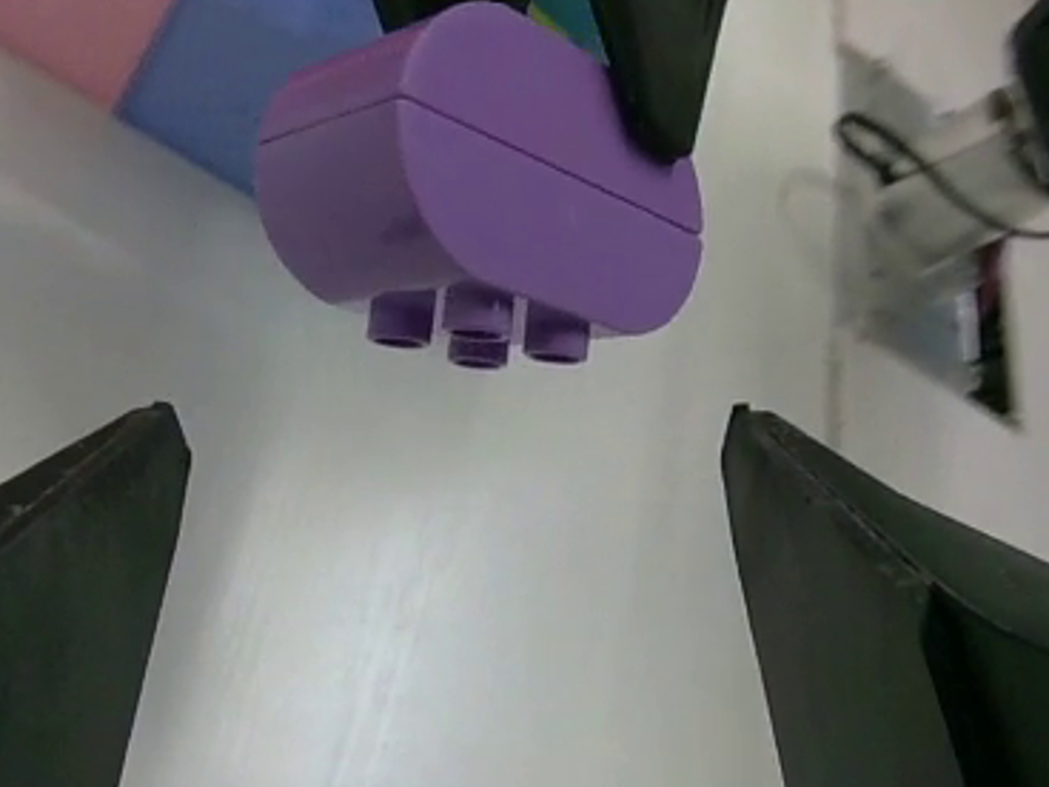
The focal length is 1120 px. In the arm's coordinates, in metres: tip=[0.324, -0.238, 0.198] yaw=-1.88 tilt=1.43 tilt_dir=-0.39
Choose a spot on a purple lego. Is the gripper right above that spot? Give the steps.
Purple lego: pixel (451, 158)
Spot straight below the gripper: (121, 701)
Error right in the picture ≈ -0.012 m (as if seen from straight overhead; perspective puts the point's pixel right of the landing spot)
Error up in the picture ≈ 0.025 m
Picture right, in the arm's axes = (cos(yaw), sin(yaw)) = (cos(-1.88), sin(-1.88)) = (-0.304, -0.953)
Picture up, in the arm's axes = (-sin(yaw), cos(yaw)) = (0.953, -0.304)
Move = error right * picture right + error up * picture up = -0.012 * (-0.304, -0.953) + 0.025 * (0.953, -0.304) = (0.027, 0.004) m
Target = tip + move = (0.324, -0.238) + (0.027, 0.004) = (0.351, -0.234) m
Length of the move = sqrt(0.027^2 + 0.004^2) = 0.027 m
Lined up (within 0.02 m)? 0.027 >= 0.02, so no
